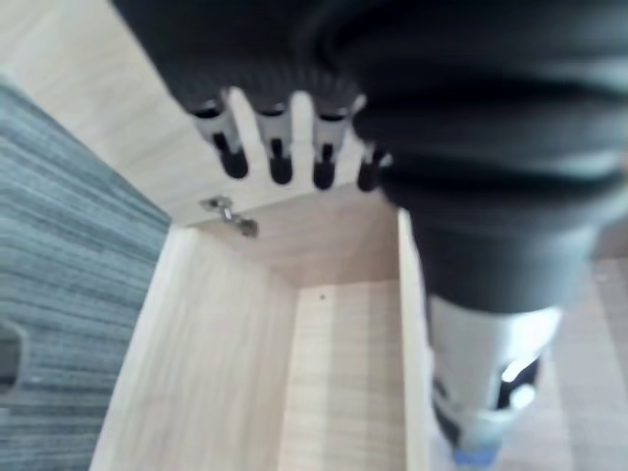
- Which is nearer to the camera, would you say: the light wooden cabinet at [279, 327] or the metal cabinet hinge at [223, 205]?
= metal cabinet hinge
